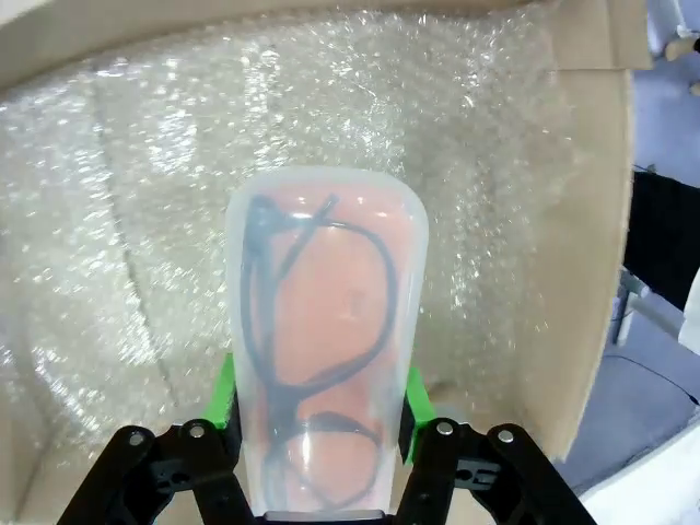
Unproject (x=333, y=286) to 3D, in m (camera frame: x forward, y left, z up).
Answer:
(0.113, 0.005, -0.005)

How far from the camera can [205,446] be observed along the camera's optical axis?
0.295 ft

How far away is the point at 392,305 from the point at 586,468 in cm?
228.2

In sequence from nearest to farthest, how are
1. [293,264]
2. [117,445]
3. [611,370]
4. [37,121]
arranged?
[117,445], [293,264], [37,121], [611,370]

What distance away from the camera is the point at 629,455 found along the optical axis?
69.73 inches

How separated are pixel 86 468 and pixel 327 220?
0.843 ft

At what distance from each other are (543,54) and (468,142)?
64 millimetres

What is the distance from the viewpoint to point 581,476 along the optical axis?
1654mm

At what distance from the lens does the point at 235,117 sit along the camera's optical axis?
18.1cm

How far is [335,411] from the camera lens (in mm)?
120

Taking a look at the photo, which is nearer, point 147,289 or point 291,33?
point 291,33

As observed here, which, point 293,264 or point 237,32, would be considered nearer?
point 293,264

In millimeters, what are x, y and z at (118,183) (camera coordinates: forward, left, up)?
(181, 124, 46)

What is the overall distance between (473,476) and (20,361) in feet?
0.937

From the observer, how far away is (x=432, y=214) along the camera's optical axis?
0.678 ft

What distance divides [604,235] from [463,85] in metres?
0.103

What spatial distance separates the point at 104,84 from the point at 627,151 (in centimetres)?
24.3

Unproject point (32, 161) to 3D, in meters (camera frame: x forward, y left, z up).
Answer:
(0.164, 0.181, 0.062)

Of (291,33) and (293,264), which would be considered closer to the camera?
(293,264)

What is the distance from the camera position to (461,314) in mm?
231

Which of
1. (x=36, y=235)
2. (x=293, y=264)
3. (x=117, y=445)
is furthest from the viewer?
(x=36, y=235)

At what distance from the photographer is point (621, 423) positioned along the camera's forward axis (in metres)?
1.651

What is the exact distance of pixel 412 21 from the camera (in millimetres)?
169
